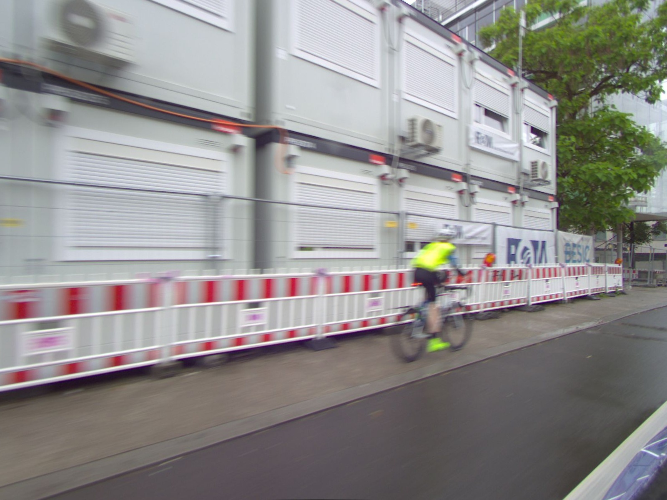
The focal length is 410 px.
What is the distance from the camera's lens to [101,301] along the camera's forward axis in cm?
403

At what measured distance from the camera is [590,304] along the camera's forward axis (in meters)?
11.3

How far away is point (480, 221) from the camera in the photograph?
29.8 feet

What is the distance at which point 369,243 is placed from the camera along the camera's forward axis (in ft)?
22.6

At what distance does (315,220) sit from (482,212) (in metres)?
4.82

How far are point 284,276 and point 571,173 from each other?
492 inches

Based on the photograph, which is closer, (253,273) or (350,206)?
(253,273)

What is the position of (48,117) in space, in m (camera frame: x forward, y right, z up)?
(3.93, -2.77, 1.24)

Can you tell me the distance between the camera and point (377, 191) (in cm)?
707

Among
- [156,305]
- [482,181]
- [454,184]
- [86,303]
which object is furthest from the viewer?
[482,181]

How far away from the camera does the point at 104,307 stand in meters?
4.06

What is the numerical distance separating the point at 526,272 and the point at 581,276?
12.6 ft

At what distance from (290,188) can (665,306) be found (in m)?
11.8

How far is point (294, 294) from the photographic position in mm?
5575

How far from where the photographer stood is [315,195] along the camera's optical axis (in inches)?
243

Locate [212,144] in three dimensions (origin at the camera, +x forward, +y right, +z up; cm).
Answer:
(507, -150, 126)

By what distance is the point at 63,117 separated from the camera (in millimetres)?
3998

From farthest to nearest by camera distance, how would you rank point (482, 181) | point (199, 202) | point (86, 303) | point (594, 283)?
point (594, 283) > point (482, 181) > point (199, 202) > point (86, 303)

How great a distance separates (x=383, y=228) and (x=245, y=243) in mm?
2376

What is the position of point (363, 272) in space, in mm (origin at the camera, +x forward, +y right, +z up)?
(6398, 461, -336)

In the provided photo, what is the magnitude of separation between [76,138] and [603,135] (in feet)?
54.4

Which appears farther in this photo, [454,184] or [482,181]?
[482,181]
